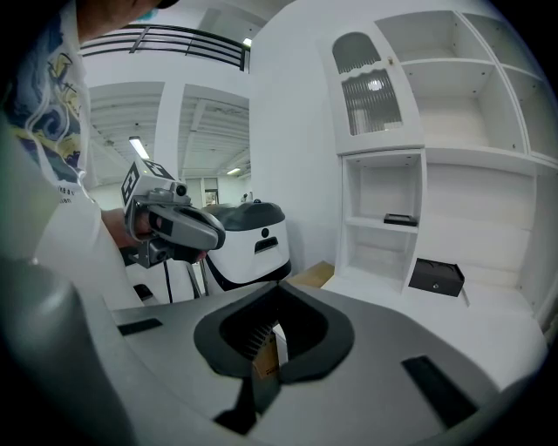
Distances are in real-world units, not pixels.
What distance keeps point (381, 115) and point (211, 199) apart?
4.391 meters

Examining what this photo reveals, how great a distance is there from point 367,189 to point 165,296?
995 millimetres

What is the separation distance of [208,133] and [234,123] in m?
0.594

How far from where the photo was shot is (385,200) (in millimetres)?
524

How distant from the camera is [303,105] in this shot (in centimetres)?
77.7

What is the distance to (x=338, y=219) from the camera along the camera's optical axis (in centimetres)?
49.0

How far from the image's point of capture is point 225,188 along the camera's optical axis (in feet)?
12.846

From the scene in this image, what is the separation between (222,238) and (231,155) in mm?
4245

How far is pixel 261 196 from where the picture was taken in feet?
4.395

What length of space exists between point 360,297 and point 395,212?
0.417 m

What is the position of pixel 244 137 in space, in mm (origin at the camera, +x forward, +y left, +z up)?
(2688, 807, 1924)

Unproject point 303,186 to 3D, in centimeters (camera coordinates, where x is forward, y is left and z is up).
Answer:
(92.4, -17.3, 24.5)

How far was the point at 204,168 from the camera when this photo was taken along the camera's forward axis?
3.839 metres

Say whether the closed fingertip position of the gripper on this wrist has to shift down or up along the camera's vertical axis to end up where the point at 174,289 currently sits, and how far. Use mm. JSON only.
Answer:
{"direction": "down", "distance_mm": 220}

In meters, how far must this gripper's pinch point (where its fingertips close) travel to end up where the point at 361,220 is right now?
0.481

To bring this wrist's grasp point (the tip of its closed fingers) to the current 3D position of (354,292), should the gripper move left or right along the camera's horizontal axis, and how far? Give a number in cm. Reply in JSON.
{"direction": "right", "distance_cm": 28.1}

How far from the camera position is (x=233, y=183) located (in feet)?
13.154

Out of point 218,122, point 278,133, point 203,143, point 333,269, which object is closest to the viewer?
point 333,269

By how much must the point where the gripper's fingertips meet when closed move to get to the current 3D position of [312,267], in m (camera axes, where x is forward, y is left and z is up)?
(0.654, -0.205, -0.231)

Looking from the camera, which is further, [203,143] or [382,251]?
[203,143]

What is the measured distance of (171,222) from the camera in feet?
0.407

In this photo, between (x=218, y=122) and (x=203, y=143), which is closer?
(x=218, y=122)

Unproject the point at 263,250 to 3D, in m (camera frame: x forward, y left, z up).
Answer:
(0.714, 0.088, -0.163)

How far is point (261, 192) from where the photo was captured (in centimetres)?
132.1

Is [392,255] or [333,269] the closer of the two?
[392,255]

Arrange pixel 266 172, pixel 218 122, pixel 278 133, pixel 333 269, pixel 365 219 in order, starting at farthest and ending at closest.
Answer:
pixel 218 122
pixel 266 172
pixel 278 133
pixel 333 269
pixel 365 219

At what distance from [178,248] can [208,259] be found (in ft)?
1.930
